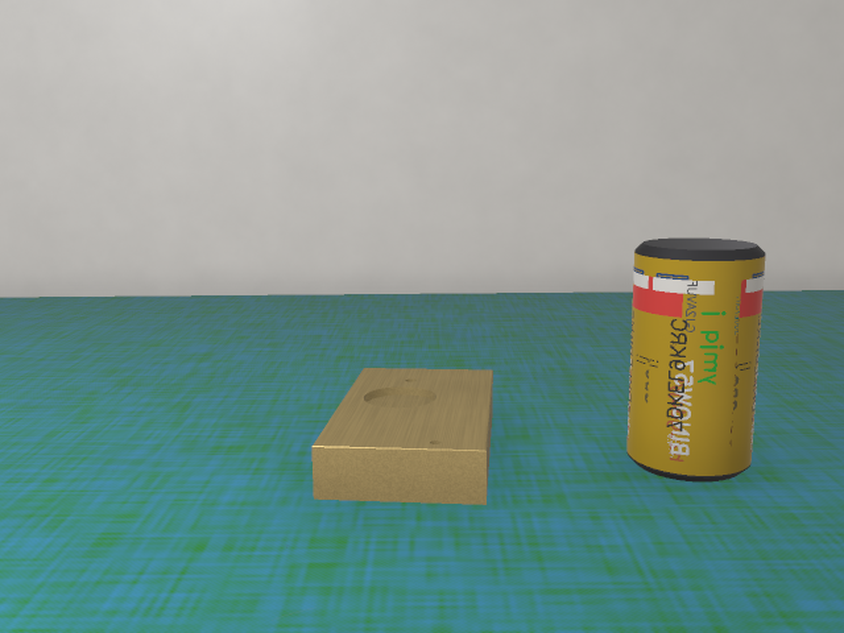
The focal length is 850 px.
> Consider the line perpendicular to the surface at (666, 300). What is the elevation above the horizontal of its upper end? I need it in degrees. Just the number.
0
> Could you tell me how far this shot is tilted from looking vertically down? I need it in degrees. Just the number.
79
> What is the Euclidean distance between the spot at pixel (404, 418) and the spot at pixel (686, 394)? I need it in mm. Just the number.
149
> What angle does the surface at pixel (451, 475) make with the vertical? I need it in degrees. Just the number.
0
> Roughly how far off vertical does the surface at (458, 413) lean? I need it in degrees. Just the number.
90
